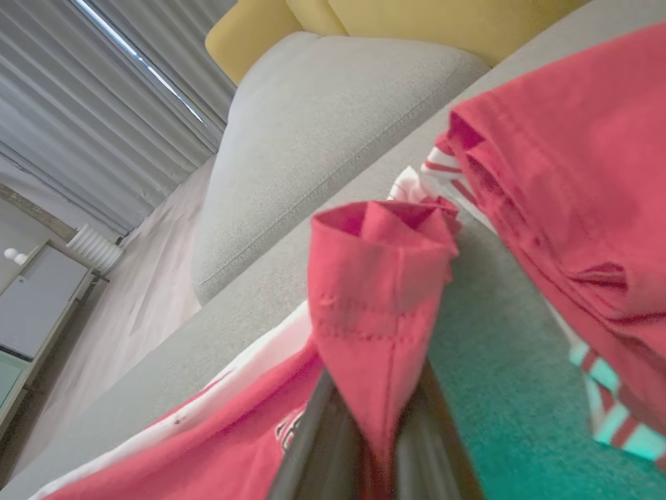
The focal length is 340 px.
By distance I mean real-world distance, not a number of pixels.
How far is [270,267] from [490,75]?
0.268 m

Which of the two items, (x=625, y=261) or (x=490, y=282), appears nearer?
(x=625, y=261)

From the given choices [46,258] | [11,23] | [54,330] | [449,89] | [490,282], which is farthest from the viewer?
[11,23]

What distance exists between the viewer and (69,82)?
309.3cm

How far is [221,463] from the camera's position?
14.9 cm

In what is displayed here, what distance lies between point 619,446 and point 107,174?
409.9 cm

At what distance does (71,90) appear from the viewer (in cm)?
312.2

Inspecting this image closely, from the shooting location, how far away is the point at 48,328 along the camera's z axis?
2.207m

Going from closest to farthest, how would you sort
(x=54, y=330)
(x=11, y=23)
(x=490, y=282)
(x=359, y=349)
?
(x=359, y=349), (x=490, y=282), (x=54, y=330), (x=11, y=23)

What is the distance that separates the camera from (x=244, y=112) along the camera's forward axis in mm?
1125

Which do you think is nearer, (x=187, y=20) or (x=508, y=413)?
(x=508, y=413)

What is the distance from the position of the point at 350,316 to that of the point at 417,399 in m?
0.021

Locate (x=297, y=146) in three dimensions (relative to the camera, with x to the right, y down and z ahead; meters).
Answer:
(-0.052, -0.157, 0.543)

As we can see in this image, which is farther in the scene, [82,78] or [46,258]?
[82,78]

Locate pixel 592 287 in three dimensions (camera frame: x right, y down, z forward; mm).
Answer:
(80, 11, 95)

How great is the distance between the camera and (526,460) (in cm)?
9.4

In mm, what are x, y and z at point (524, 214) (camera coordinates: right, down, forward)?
(69, -13, 117)

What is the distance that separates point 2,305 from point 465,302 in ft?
9.000

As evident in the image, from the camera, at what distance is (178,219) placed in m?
2.642

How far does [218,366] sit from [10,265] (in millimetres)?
3246

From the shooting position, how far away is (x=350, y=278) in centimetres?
6.7

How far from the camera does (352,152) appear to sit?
46.5cm

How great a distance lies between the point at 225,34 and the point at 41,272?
197.2 centimetres
